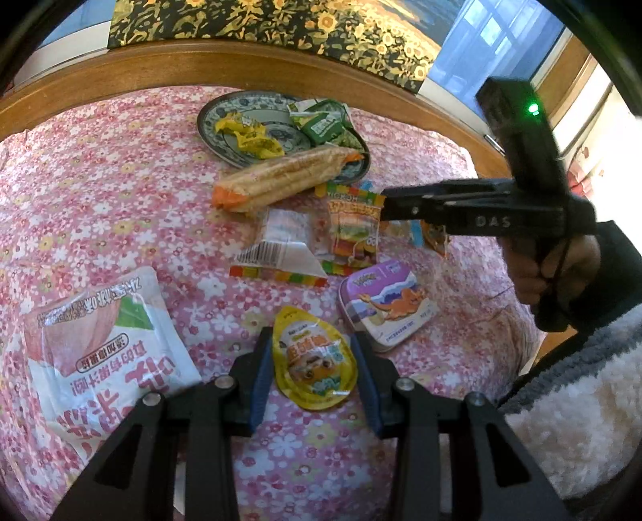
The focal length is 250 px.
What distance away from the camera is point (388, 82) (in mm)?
318

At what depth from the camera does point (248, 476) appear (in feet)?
0.210

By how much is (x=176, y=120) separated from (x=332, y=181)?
16.7cm

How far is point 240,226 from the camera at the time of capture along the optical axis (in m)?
0.142

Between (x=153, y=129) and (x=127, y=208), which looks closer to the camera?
(x=127, y=208)

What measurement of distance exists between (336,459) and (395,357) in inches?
2.70

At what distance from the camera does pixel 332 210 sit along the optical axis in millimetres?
148

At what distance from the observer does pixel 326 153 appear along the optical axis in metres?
0.140

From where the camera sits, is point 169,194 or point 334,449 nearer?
point 334,449

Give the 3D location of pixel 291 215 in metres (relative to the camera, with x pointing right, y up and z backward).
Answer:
(-0.016, 0.025, -0.135)

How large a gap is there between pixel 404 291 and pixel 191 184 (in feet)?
0.521

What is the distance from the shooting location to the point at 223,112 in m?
0.207

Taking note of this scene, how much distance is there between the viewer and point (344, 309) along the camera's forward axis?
0.132 meters

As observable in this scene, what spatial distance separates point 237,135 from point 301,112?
0.096 meters

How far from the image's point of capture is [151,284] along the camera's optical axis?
8.3cm

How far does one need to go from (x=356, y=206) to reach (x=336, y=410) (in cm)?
11.7

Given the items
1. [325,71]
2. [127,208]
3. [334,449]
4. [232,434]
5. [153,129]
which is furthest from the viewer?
[325,71]

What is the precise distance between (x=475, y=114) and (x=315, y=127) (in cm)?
62.6

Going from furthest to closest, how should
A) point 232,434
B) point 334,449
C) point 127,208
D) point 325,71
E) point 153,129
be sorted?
1. point 325,71
2. point 153,129
3. point 127,208
4. point 334,449
5. point 232,434

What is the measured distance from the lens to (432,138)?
390 mm

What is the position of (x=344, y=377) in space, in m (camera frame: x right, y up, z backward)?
(0.011, -0.051, -0.099)

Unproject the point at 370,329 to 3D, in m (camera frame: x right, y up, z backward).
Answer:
(0.026, -0.035, -0.121)

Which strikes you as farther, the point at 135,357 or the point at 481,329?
the point at 481,329
